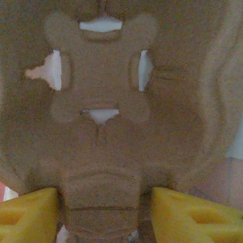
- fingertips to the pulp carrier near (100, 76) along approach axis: 1.7in.
